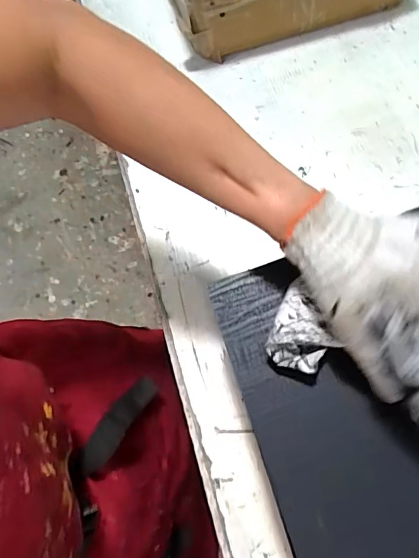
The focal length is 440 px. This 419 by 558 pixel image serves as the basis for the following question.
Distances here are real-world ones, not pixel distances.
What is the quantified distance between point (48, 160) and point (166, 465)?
1.350 meters

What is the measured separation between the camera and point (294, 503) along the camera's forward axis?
12.01 inches

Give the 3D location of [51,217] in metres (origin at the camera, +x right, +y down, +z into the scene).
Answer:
(-0.513, -0.211, 1.516)

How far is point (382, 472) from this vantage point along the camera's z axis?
297 millimetres

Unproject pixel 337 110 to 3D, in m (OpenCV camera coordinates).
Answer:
(0.162, -0.214, 0.527)

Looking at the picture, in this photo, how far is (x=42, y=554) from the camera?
0.251 meters

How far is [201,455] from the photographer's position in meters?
0.456

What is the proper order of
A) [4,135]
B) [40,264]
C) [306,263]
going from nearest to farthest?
[306,263], [40,264], [4,135]

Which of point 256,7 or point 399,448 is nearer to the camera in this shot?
point 399,448

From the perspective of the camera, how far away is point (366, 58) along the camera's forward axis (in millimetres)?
546

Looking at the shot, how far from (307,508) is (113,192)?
4.419ft

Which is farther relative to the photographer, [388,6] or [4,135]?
[4,135]

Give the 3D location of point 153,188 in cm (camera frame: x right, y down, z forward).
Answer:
(-6.5, -10.8, 52.4)

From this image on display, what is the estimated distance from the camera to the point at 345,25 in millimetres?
560

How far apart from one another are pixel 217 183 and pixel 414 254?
0.428 feet

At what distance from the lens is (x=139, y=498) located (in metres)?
0.431

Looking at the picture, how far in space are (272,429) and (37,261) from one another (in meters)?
1.307

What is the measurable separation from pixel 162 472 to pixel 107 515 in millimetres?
111

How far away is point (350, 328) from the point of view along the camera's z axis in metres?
0.264

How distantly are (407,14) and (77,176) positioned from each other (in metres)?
1.241

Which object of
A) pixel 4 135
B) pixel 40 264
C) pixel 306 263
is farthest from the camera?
pixel 4 135

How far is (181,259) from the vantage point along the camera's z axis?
0.499 metres
